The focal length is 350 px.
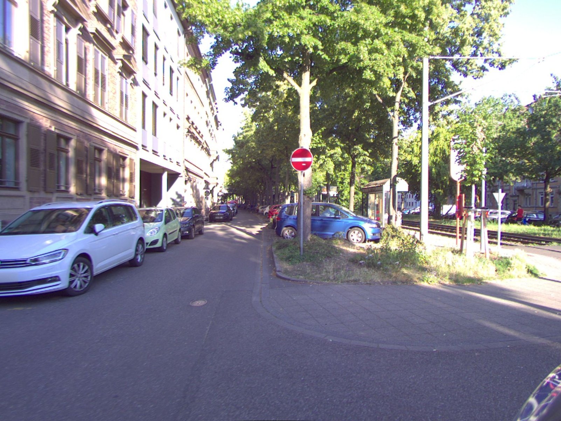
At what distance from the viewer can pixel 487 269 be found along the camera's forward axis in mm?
7963

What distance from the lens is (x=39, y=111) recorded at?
1096cm

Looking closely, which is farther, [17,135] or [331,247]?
[17,135]

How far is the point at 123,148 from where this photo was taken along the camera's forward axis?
700 inches

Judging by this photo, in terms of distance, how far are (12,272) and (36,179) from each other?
6756 mm

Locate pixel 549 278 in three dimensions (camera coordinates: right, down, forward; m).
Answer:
(5.86, 1.42, 7.68)

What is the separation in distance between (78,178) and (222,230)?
8518 mm

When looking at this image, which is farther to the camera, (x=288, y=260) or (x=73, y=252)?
(x=288, y=260)

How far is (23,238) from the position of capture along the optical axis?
5.89 metres

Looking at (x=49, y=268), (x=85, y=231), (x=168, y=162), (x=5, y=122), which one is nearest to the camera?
(x=49, y=268)

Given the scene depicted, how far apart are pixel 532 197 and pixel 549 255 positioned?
56911 millimetres

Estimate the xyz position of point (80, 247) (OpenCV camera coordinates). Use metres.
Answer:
(-3.52, 0.63, 6.09)

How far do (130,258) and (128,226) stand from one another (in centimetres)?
74

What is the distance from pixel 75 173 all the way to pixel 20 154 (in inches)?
111

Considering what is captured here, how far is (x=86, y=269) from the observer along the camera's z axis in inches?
243

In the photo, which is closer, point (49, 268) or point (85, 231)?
point (49, 268)

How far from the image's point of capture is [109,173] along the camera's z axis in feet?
52.6

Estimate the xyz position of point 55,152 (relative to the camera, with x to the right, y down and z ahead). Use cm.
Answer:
(-852, -211, 1303)

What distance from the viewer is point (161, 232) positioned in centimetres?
1134

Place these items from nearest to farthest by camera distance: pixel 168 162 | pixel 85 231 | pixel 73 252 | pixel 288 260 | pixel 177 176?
pixel 73 252
pixel 85 231
pixel 288 260
pixel 168 162
pixel 177 176

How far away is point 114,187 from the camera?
16.7 m

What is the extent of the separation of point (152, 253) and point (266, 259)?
3730 millimetres

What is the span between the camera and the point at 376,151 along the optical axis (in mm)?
21457
